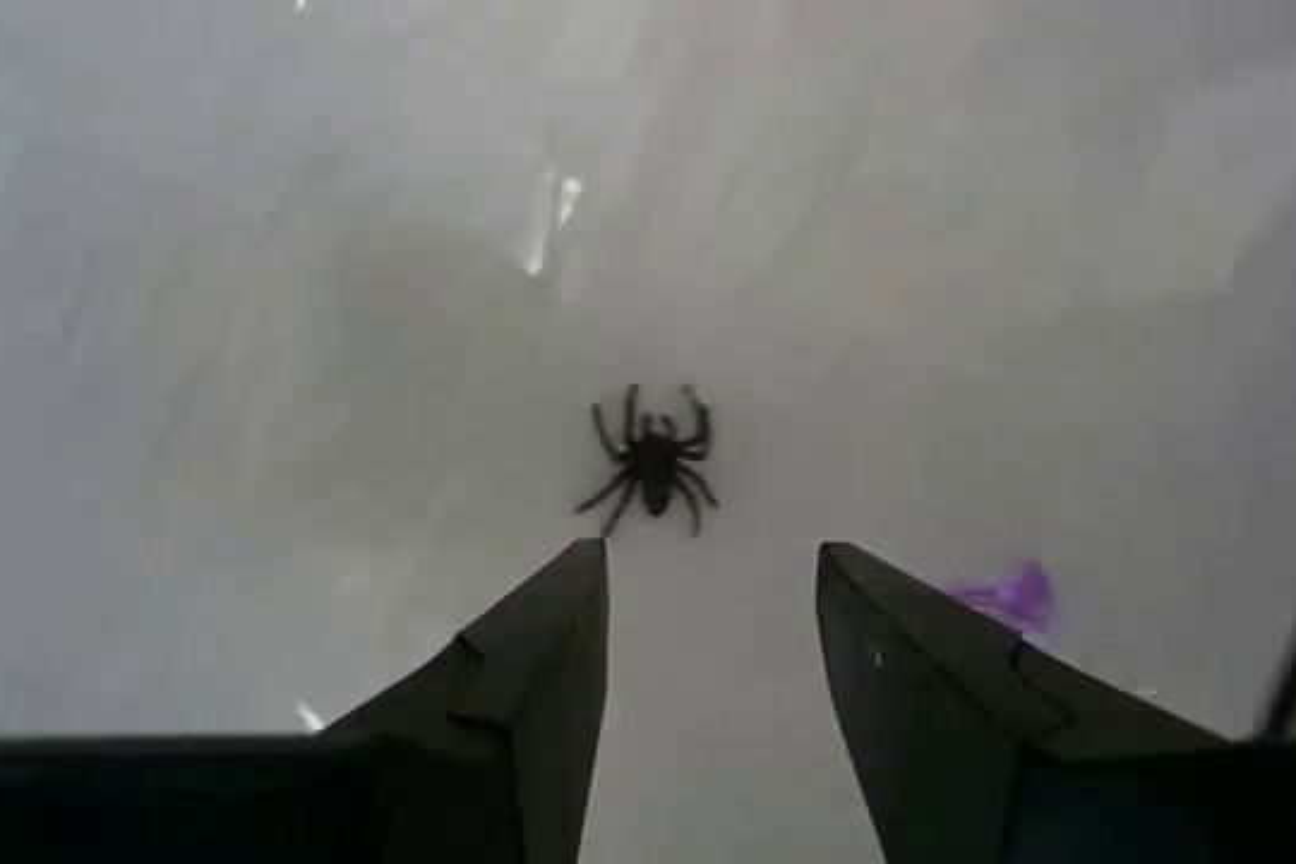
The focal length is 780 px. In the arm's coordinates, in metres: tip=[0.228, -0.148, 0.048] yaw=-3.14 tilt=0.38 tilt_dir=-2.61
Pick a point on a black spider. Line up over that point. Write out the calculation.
Black spider: pixel (651, 457)
Where the gripper would land: (612, 495)
Gap right in the image ≈ 0.009 m
Gap up in the image ≈ 0.008 m
Image right, in the arm's axes = (cos(yaw), sin(yaw)) = (cos(-3.14), sin(-3.14)) = (-1.000, -0.002)
Image up, in the arm's axes = (-sin(yaw), cos(yaw)) = (0.002, -1.000)
Move = gap right · image right + gap up · image up = 0.009 · (-1.000, -0.002) + 0.008 · (0.002, -1.000) = (-0.009, -0.008) m
New position = tip + move = (0.228, -0.148) + (-0.009, -0.008) = (0.219, -0.156) m
Distance to move = √((-0.009)² + (-0.008)²) = 0.012 m
Lined up already (within 0.02 m)? 0.012 < 0.02, so yes
